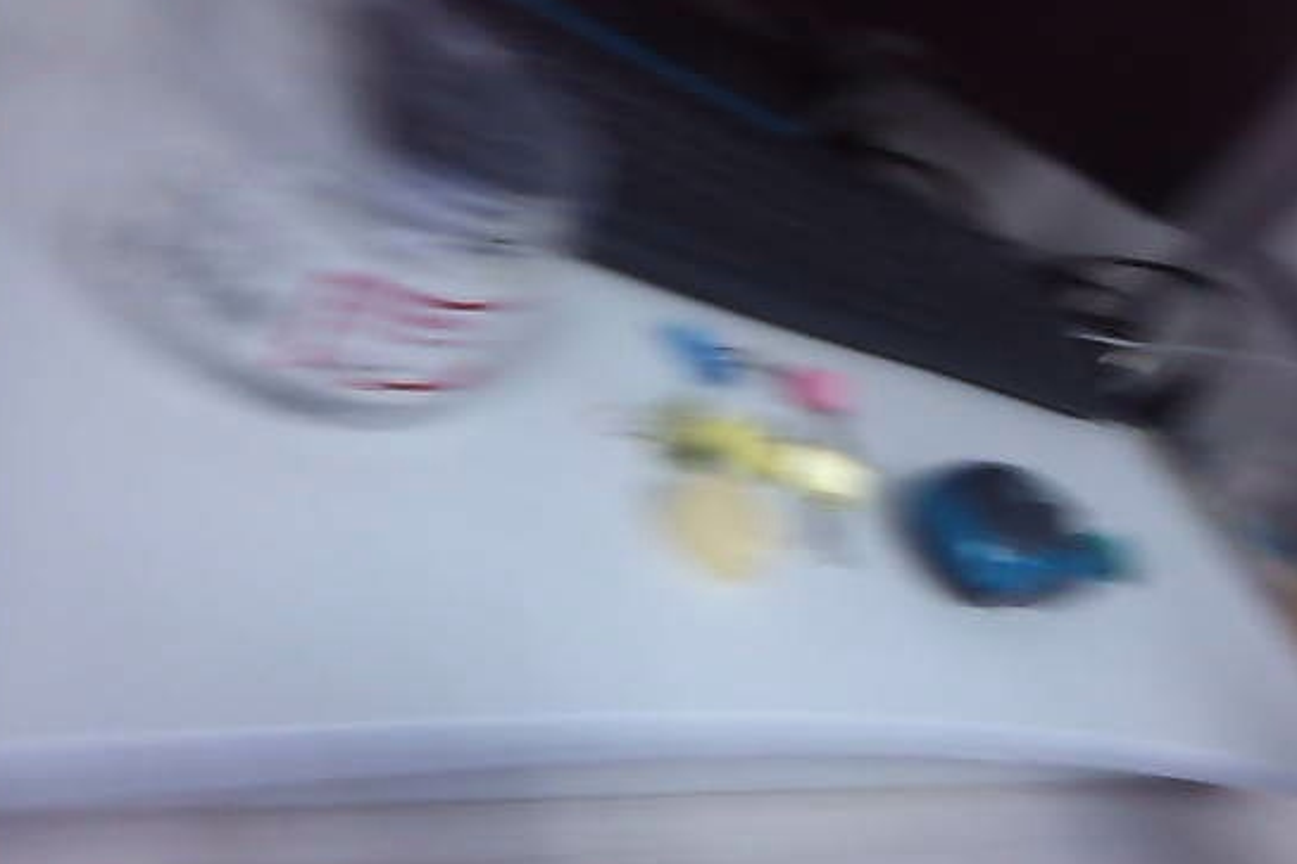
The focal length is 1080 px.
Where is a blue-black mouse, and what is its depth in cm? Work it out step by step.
Location: (984, 524)
Endpoints: (927, 476), (1063, 592)
Span in the image = √((1063 − 927)² + (592 − 476)²) = 179 px
Real span ≈ 6.5 cm
Distance = focal length × real span ÷ span in the image = 1080 × 6.5 ÷ 179 = 39.2 cm
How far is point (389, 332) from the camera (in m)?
0.239
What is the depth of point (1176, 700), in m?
0.425
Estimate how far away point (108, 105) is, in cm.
28.6
